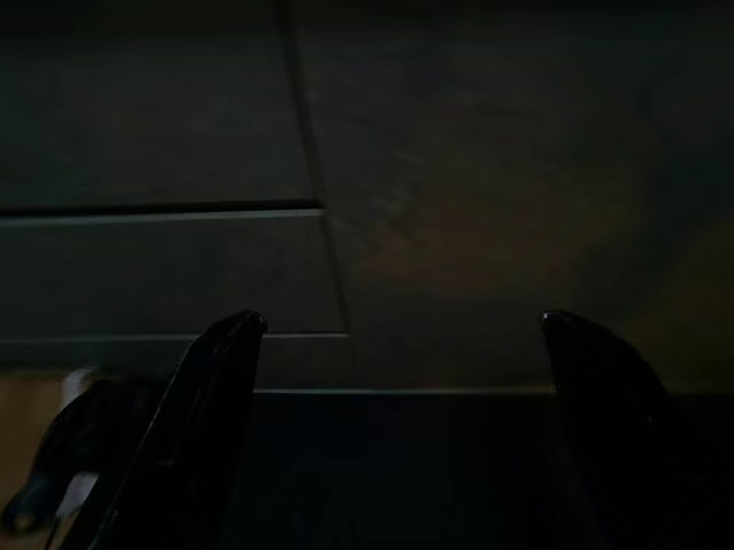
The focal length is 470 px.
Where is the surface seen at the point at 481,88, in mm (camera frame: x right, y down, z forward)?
(61, -103, 268)

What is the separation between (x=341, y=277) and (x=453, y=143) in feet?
0.651

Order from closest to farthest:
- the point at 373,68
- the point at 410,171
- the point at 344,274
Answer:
the point at 373,68 < the point at 410,171 < the point at 344,274

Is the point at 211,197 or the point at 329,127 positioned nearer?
the point at 329,127

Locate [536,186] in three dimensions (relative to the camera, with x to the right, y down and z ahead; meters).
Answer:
(0.119, -0.060, 0.342)

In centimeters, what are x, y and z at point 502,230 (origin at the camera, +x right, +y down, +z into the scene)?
(10.8, -3.1, 39.1)

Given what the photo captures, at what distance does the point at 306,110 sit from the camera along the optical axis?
28.2 centimetres

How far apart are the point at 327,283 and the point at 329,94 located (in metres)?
0.231

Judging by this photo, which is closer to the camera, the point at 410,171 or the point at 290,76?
the point at 290,76

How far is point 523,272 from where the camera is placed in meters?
0.449

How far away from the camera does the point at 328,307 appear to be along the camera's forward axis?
1.708 ft

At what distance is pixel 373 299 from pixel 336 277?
2.38 inches

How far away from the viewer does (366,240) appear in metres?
0.404

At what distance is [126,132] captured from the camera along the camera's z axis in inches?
11.64

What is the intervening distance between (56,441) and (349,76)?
690 mm

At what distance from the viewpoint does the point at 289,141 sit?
304 mm

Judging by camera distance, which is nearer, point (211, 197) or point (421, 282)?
point (211, 197)

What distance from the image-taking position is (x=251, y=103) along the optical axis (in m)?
0.278

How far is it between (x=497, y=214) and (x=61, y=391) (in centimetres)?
72.7

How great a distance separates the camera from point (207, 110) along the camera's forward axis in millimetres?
282

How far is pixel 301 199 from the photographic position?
35.6cm

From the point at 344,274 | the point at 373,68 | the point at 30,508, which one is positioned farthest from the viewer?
the point at 30,508

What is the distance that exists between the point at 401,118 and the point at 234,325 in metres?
0.223
